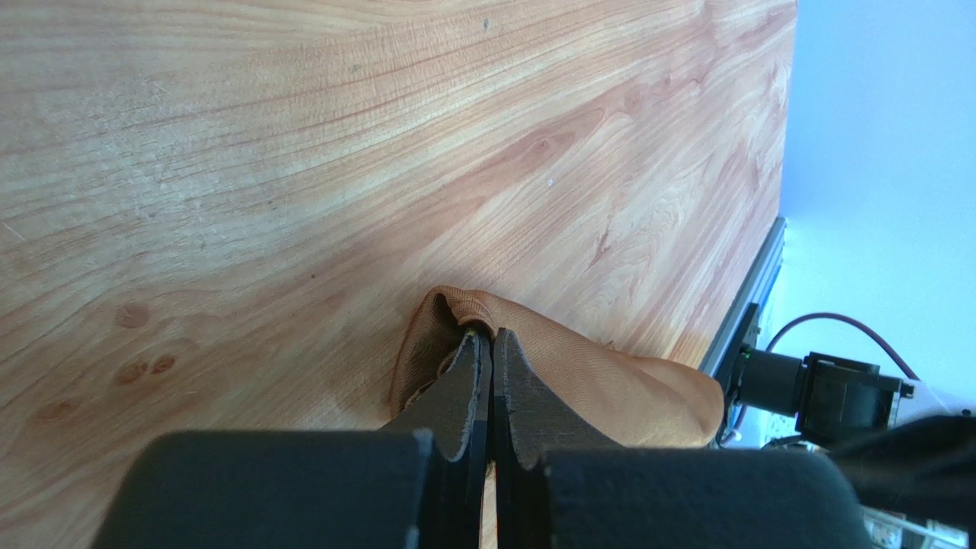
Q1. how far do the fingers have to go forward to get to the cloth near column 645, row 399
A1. About 2.2 cm.

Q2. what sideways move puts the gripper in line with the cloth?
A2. 6.9 cm to the right.

